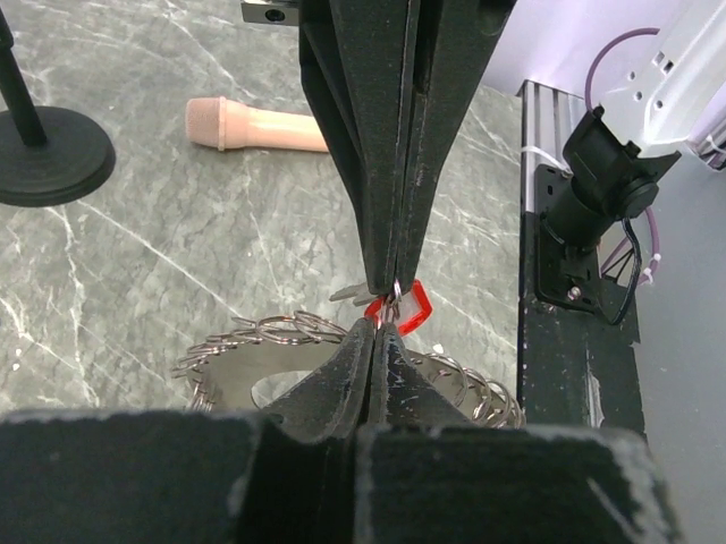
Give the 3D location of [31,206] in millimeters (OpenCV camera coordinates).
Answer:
(-269, -53, 415)

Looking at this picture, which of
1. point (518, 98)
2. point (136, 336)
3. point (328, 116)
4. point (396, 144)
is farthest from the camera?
point (518, 98)

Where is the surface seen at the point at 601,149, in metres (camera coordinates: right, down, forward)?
(0.206, -0.106, 0.407)

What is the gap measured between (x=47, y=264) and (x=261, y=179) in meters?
0.19

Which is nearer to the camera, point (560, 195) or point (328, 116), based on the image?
point (328, 116)

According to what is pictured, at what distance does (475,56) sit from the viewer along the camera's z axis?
0.358 feet

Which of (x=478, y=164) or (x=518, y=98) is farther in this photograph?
(x=518, y=98)

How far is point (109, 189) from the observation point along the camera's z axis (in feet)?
1.45

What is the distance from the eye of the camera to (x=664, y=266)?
1.734ft

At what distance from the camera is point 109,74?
52.4 centimetres

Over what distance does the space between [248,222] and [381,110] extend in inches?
13.93

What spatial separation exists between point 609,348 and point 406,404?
0.43 meters

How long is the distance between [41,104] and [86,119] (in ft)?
0.19

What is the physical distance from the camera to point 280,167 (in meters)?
0.50

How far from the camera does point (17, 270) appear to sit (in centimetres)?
38.2

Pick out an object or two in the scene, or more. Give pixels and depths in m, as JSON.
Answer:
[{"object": "red-tagged key", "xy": [408, 307], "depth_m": 0.156}]

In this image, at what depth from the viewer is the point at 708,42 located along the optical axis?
317mm

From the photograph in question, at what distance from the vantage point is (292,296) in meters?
0.42
